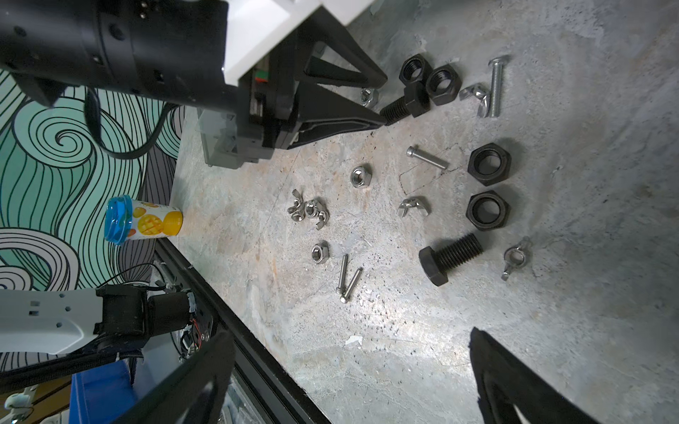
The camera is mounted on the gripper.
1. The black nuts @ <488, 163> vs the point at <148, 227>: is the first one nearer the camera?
yep
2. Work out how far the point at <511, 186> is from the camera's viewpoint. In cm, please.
16.1 centimeters or so.
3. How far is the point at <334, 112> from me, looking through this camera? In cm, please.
Approximately 16.0 centimeters.
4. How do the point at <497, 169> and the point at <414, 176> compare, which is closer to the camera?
The point at <497, 169> is the nearer one.
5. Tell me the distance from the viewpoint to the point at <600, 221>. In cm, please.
Approximately 13.3 centimeters.
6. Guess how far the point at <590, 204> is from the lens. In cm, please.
It's roughly 13.7 centimeters from the lens.
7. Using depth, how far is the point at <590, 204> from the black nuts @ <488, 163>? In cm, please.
It comes to 5.8 centimeters.
